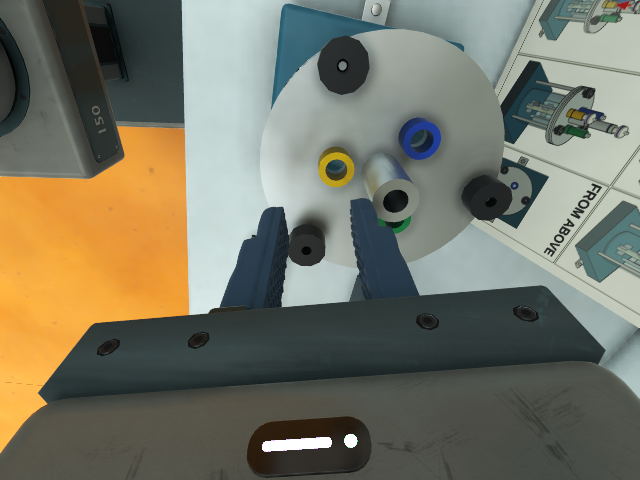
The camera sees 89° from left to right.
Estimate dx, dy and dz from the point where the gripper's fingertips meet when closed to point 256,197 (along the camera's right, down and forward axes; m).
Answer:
(-0.079, -0.043, 0.241)

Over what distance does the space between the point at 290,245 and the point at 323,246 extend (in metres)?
0.02

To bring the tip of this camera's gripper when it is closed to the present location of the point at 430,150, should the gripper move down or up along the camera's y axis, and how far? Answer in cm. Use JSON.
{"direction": "up", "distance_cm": 4.1}

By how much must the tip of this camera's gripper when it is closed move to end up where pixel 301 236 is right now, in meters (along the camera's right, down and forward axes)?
(-0.011, 0.008, 0.039)

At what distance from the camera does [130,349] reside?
0.07m

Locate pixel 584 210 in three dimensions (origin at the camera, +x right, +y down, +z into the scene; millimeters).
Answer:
(233, -26, 286)

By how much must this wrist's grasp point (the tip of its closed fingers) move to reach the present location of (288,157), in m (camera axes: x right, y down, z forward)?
(-0.018, -0.040, 0.033)

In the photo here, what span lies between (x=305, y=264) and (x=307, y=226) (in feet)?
0.08

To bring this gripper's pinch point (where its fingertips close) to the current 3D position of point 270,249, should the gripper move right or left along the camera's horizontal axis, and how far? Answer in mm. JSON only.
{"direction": "left", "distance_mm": 19}

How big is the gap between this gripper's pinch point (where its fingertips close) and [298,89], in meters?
0.07

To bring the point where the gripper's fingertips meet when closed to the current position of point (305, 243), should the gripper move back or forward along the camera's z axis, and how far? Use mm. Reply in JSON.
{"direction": "forward", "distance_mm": 42}

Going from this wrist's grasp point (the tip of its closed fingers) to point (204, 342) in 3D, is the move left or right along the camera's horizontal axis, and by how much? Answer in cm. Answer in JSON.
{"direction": "left", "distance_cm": 2.5}

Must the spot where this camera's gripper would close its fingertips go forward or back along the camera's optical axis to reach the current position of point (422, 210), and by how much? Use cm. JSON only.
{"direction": "forward", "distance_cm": 5.3}

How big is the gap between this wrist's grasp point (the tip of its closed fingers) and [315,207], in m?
0.05

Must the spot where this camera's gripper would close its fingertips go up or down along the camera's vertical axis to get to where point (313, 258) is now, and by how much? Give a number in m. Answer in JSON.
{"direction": "down", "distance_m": 0.022}

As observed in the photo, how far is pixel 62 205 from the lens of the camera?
138.1 centimetres

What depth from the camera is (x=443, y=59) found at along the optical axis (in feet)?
0.56

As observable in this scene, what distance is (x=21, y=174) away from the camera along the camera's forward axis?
389 millimetres

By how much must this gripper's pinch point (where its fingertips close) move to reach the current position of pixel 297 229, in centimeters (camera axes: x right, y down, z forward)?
(-1.4, 0.3, 4.7)

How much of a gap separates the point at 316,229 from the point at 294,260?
0.98 inches
